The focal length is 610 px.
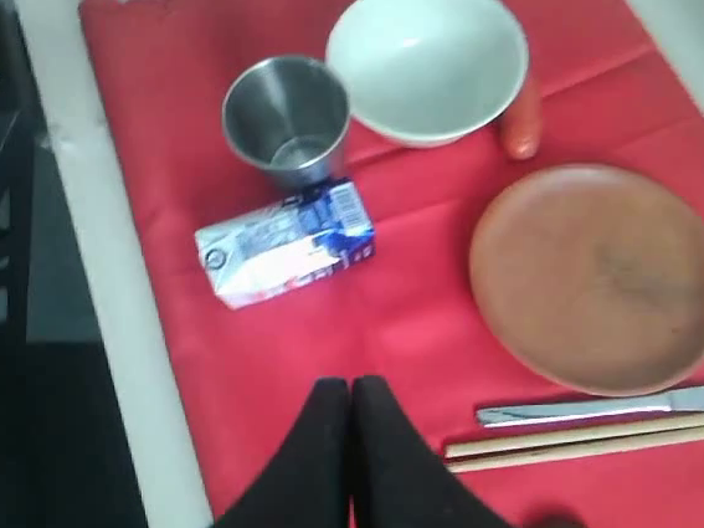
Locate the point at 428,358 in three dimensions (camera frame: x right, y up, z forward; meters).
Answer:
(0.047, -0.058, 0.380)

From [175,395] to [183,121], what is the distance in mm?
196

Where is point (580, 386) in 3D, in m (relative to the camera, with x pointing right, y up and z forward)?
(0.131, -0.070, 0.357)

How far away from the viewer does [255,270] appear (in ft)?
1.193

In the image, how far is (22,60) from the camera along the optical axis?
0.473 m

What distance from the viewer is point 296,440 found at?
3.61 inches

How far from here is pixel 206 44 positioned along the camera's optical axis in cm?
46.6

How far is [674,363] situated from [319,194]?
0.230m

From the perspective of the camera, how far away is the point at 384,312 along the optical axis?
15.38 inches

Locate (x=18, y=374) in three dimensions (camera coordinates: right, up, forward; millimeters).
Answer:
(-286, -95, 527)

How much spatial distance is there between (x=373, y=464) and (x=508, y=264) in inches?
12.65

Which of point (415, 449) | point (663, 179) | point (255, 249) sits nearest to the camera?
point (415, 449)

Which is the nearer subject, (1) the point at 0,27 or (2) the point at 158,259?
(2) the point at 158,259

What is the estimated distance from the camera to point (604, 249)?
0.394 meters

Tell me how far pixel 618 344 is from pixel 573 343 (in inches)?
1.05

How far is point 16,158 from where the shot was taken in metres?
0.466

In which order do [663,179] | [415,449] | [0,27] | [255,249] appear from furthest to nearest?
[0,27], [663,179], [255,249], [415,449]

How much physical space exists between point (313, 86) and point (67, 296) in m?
0.308

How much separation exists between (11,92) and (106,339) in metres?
0.204

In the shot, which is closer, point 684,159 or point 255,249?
point 255,249

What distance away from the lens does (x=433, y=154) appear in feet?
1.406

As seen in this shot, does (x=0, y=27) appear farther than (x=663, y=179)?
Yes

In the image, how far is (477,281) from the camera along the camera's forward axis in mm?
384
